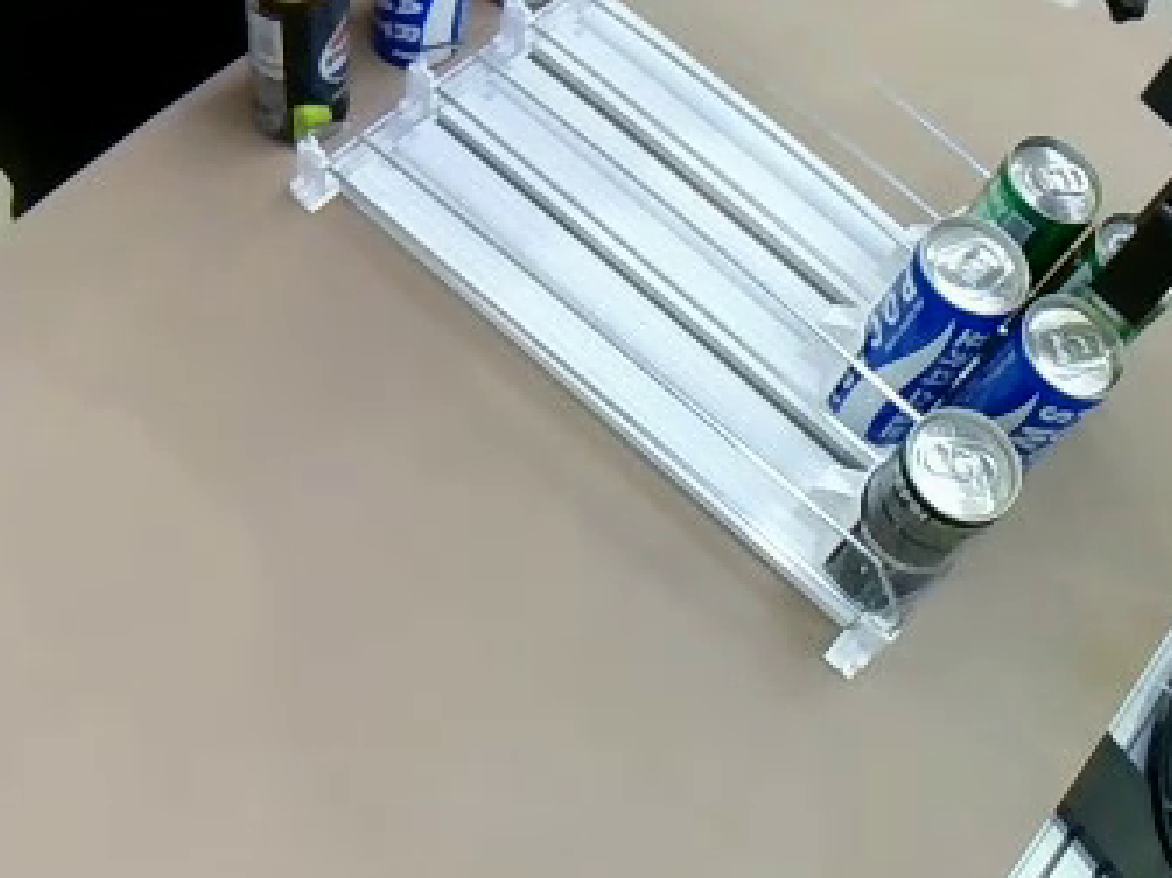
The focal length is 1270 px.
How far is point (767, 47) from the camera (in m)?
0.729
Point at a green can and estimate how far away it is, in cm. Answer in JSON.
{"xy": [1040, 197], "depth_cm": 55.7}
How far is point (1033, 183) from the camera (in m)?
0.559
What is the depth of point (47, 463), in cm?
53.1
